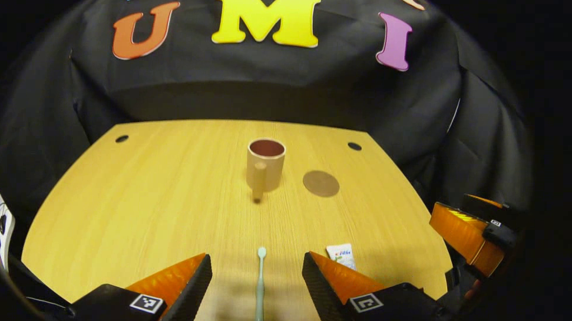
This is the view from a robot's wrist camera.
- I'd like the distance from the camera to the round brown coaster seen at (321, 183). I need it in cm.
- I'd say 44.6 cm.
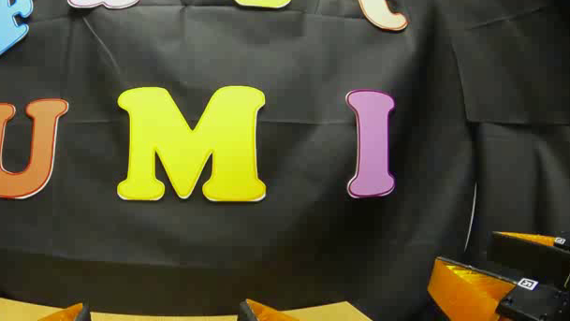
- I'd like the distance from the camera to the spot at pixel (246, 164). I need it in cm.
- I'd say 82.0 cm.
